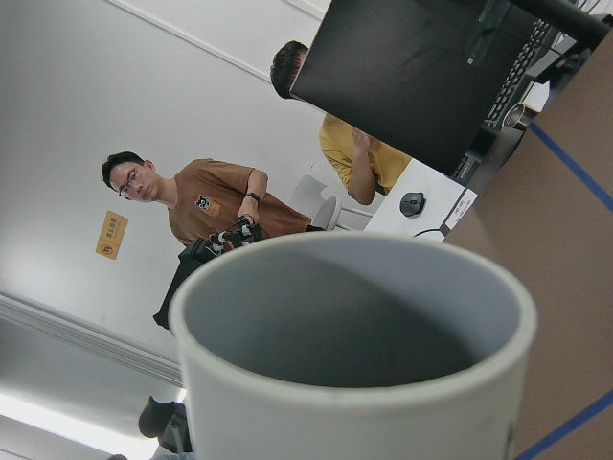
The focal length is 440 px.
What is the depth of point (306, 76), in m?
0.703
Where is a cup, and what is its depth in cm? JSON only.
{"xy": [354, 394], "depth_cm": 7.4}
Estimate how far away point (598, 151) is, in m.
0.513
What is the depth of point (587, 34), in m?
0.651
